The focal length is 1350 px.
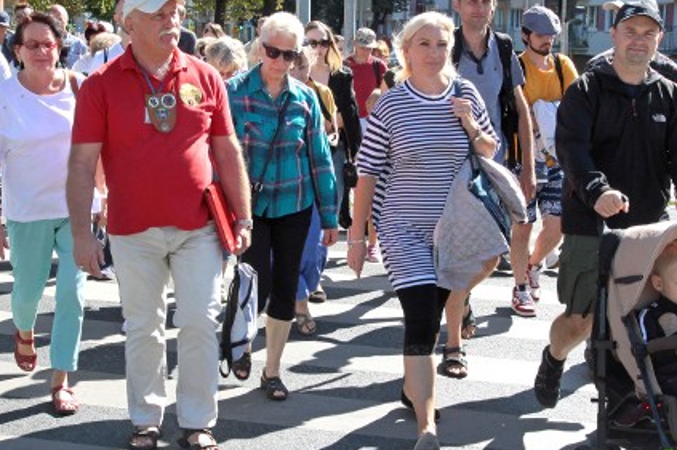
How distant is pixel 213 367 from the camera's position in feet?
19.5

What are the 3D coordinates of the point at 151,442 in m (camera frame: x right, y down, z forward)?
(-0.85, 0.98, 6.06)

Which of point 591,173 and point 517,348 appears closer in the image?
point 591,173

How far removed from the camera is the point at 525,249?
9264mm

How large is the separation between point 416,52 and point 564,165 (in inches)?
33.5

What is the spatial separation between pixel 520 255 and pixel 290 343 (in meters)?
1.83

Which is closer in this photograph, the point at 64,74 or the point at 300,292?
the point at 64,74

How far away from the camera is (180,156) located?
227 inches

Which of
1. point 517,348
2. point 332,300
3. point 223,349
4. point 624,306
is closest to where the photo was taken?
point 624,306

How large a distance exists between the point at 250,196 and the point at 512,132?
2414 millimetres

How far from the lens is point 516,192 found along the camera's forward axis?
6330 millimetres

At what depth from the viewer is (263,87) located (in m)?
7.03

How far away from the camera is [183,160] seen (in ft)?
18.9

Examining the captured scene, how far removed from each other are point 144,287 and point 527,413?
2.19m

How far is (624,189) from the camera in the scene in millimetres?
6135

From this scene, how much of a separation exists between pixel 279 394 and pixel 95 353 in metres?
1.51

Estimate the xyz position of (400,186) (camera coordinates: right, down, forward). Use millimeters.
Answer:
(290, -178, 6261)

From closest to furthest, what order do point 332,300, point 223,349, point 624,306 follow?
point 624,306, point 223,349, point 332,300

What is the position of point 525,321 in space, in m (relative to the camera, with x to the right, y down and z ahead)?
(1.29, 0.66, 9.28)

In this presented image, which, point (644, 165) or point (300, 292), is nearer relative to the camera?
point (644, 165)

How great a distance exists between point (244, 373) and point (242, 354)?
0.61 metres

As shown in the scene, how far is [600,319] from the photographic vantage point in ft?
18.3

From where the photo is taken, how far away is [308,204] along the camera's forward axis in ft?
23.2
